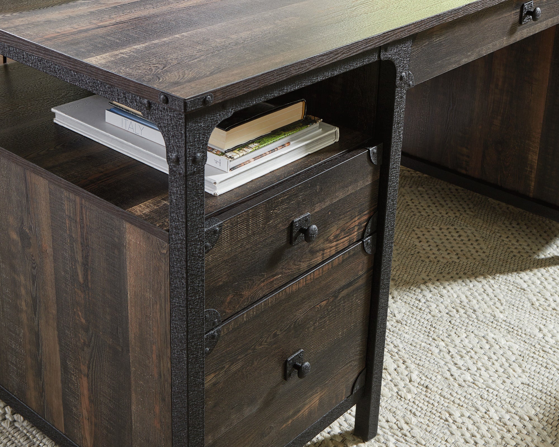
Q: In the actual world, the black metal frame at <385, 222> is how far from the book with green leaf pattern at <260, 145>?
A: About 33 cm.
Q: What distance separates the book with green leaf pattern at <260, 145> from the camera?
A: About 173 cm.
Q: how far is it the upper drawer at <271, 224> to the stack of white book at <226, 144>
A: About 15 cm.
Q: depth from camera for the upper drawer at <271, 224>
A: About 169 cm.
